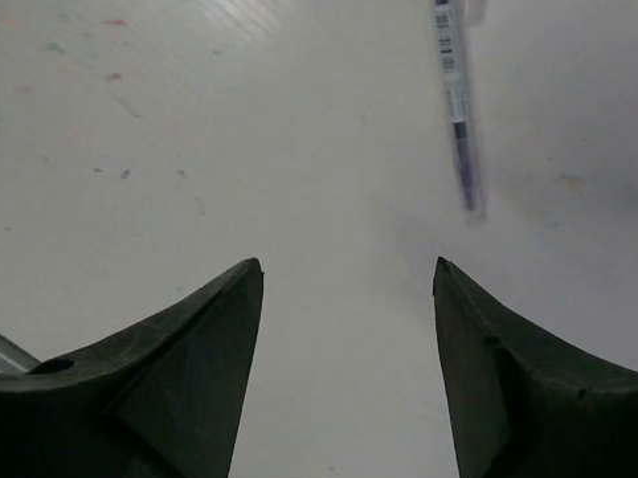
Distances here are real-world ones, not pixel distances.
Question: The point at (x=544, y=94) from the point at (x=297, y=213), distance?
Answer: 13.2cm

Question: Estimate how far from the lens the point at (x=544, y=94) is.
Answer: 21.0cm

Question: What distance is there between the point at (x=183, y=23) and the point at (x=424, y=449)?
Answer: 28.7cm

